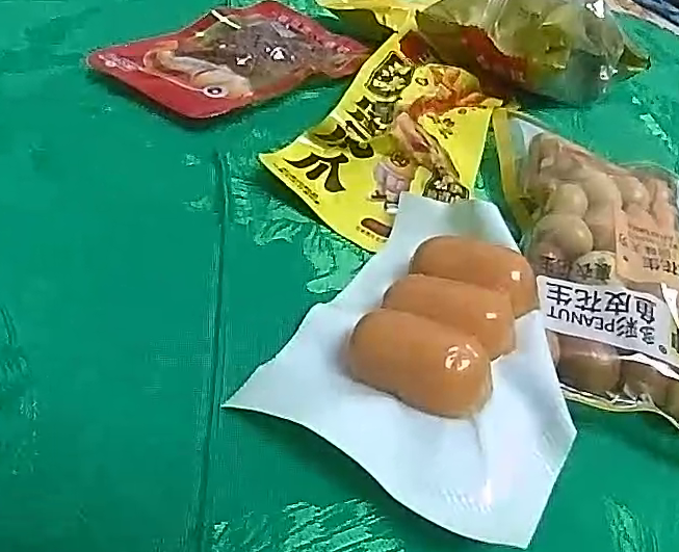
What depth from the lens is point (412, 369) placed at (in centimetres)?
13.1

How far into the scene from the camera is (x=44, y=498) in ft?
0.358

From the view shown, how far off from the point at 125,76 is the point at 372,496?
18.6 cm

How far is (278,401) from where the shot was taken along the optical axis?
13.4cm

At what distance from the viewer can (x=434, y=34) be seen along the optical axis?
284mm

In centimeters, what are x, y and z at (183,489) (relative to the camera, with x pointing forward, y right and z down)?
(11.8, -3.0, 4.2)

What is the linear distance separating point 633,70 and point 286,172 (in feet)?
0.758

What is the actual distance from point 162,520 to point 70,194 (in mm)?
112

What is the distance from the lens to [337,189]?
20.3cm

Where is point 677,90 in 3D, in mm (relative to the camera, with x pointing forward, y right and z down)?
(411, 253, -143)

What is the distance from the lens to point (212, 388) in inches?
5.43

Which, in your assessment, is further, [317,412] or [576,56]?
[576,56]

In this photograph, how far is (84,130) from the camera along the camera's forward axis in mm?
212

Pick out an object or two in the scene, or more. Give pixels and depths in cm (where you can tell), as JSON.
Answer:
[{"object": "clear peanut bag", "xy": [619, 269]}, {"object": "yellow pack", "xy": [380, 134], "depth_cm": 22.2}, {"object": "red pack", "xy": [233, 58], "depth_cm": 25.5}, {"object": "green tablecloth", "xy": [5, 416], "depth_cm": 12.1}]

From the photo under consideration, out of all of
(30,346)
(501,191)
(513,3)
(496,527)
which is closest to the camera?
(496,527)

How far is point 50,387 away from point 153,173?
3.51 inches

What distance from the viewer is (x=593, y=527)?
131 millimetres

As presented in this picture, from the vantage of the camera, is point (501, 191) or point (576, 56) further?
point (576, 56)
